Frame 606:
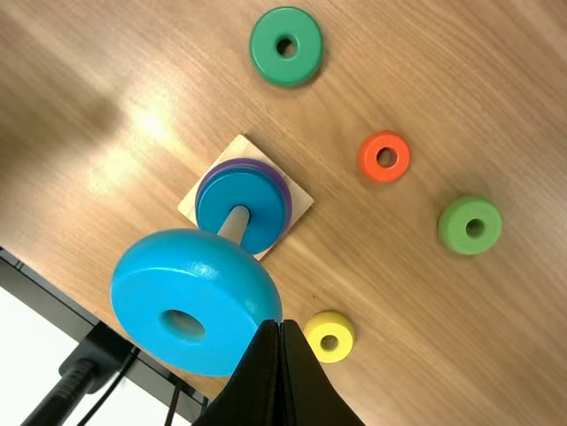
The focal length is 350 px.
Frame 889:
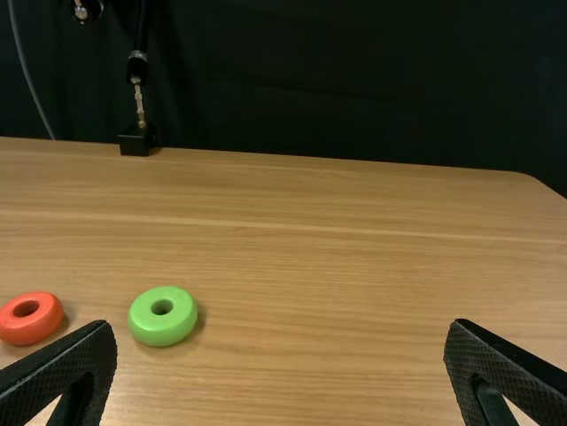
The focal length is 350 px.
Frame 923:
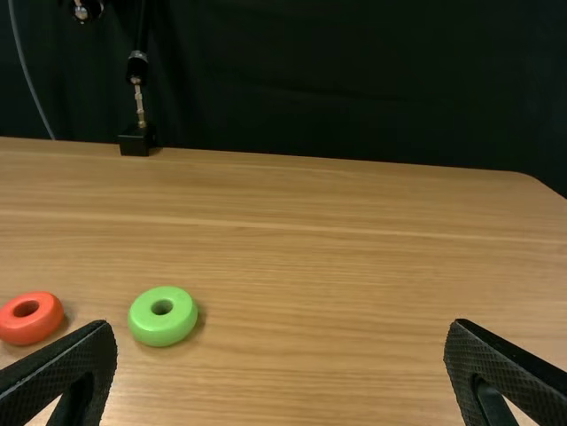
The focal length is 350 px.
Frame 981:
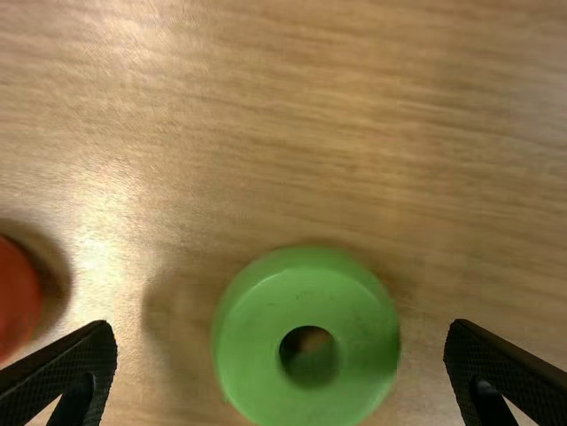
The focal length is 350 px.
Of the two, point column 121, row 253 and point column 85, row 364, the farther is point column 121, row 253.
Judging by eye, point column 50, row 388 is 7cm from the camera.
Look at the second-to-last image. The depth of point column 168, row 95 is 67cm.
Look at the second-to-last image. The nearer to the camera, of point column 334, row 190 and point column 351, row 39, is point column 334, row 190.
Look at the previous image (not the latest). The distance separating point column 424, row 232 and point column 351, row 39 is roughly 38cm.
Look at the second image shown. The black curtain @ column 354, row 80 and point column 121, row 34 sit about 43cm from each other.
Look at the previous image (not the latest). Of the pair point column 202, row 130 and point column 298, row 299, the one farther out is point column 202, row 130.
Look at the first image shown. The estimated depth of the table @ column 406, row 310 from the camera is 34cm.
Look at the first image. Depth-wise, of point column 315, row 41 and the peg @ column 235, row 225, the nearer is the peg @ column 235, row 225.
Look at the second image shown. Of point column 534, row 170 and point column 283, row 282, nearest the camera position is point column 283, row 282.
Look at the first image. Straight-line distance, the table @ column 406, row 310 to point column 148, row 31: 34cm.
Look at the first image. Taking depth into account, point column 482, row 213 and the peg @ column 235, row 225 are 22cm apart.
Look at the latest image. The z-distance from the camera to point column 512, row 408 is 11cm.
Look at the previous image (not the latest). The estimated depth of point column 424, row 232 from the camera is 44cm.
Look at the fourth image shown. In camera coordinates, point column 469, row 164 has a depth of 10cm.
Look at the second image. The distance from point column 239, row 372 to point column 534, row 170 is 76cm.
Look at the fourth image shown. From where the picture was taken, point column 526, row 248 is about 11cm away.
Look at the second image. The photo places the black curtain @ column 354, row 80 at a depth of 64cm.
